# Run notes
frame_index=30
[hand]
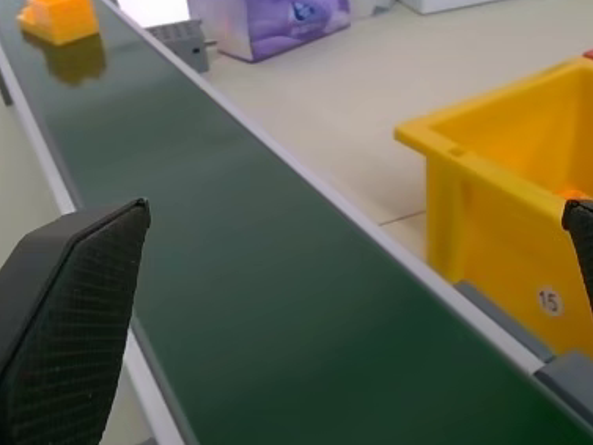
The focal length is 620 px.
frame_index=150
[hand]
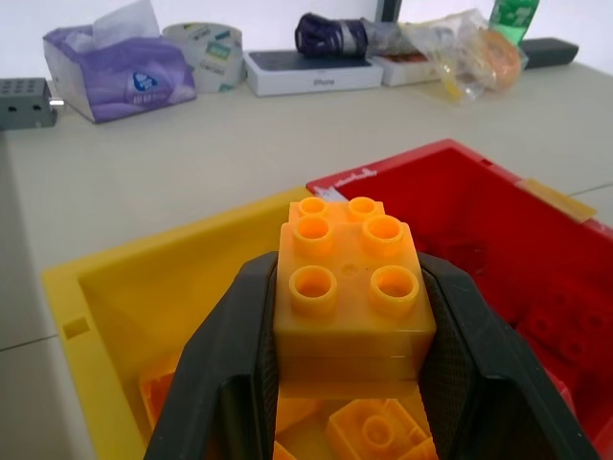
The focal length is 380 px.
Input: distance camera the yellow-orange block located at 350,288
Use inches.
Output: About 3.1 inches.
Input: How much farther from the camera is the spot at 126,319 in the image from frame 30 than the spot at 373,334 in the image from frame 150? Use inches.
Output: 0.9 inches.
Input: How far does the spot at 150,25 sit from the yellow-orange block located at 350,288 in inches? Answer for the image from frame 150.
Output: About 17.5 inches.
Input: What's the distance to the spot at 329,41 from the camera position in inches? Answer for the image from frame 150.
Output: About 19.8 inches.
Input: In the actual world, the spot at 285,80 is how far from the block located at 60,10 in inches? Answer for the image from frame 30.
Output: About 7.0 inches.
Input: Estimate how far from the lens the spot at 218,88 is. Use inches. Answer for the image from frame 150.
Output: About 18.5 inches.
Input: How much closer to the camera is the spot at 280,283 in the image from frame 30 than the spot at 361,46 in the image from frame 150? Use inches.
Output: 13.0 inches.
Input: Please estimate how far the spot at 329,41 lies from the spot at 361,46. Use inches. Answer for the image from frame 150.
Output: About 1.8 inches.
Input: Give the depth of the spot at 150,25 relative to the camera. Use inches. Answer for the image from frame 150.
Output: About 16.1 inches.
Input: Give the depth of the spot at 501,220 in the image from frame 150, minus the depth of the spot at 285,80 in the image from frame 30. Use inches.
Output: -10.8 inches.
